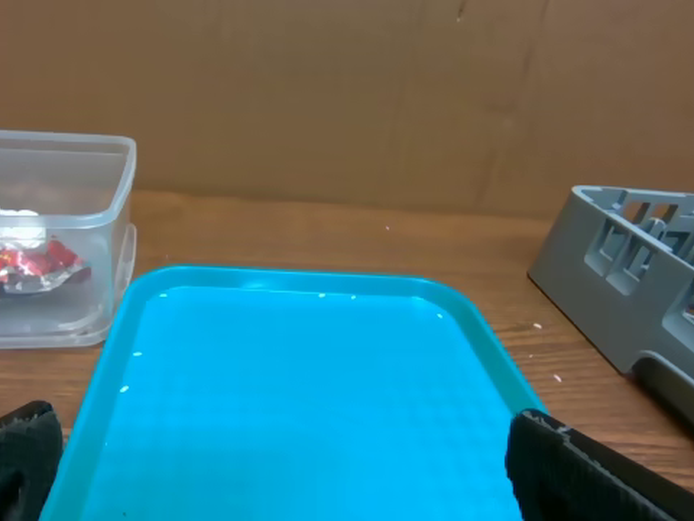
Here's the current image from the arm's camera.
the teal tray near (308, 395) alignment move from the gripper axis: Right by 0.6 inches, down by 6.1 inches.
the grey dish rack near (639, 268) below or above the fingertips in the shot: Above.
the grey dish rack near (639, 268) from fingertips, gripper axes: Right by 11.5 inches, down by 4.0 inches, forward by 10.7 inches.
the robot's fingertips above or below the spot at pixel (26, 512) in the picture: Above.
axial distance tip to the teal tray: 7.2 inches.
